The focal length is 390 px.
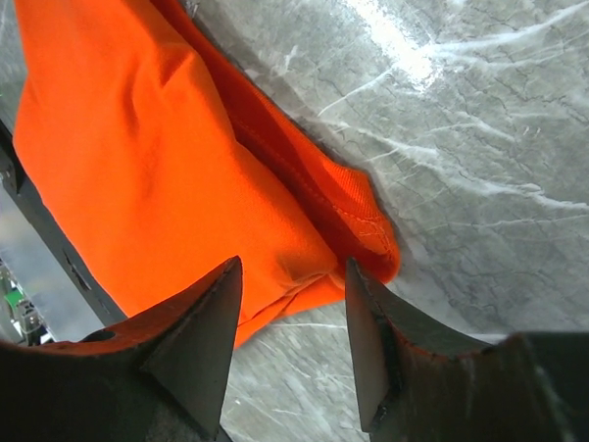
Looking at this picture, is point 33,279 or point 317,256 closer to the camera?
point 317,256

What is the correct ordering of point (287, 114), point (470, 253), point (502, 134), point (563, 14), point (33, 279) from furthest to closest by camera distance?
point (33, 279) → point (287, 114) → point (470, 253) → point (502, 134) → point (563, 14)

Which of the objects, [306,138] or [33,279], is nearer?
[306,138]

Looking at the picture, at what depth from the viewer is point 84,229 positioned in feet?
0.823

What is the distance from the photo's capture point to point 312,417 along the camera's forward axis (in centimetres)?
25.9

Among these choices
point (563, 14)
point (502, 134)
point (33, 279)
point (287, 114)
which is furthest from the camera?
point (33, 279)

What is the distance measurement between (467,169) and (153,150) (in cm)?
14.1

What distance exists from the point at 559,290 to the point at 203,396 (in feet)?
0.374

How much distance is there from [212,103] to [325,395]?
0.602 ft

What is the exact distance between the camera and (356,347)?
11.5 cm

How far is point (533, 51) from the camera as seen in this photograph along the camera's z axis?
0.331 ft

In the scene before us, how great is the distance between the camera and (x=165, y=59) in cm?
15.3

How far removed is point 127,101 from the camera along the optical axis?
0.579ft

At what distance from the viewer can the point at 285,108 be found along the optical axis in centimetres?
16.4

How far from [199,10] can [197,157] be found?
0.222ft

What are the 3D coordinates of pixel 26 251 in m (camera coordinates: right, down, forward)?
(-0.415, 0.047, 0.604)

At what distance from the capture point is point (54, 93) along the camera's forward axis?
0.219 m

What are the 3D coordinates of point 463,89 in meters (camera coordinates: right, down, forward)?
(0.052, -0.040, 0.116)

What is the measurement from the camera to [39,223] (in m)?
0.479

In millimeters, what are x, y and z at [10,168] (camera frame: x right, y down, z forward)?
(-326, -61, 446)

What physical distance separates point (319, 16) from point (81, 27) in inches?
4.45

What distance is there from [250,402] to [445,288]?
22.4cm
